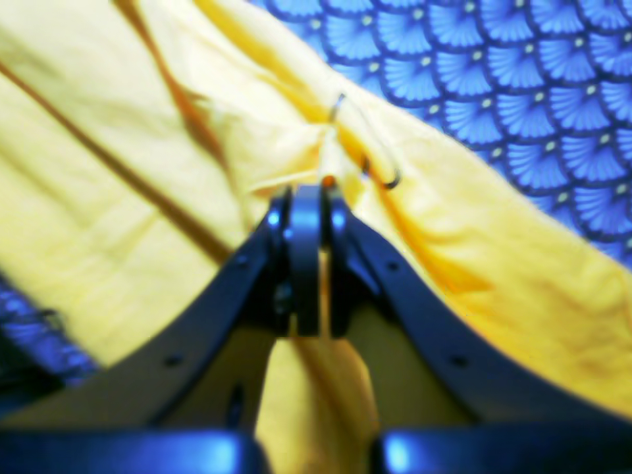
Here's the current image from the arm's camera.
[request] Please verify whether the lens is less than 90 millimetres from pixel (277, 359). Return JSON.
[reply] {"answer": false}
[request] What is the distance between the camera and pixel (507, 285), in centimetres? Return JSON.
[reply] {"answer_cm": 14.7}
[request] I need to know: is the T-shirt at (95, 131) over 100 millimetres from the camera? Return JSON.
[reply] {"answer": true}
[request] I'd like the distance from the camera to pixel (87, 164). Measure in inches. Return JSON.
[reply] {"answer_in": 6.9}
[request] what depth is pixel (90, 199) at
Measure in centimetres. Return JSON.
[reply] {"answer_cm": 17.3}
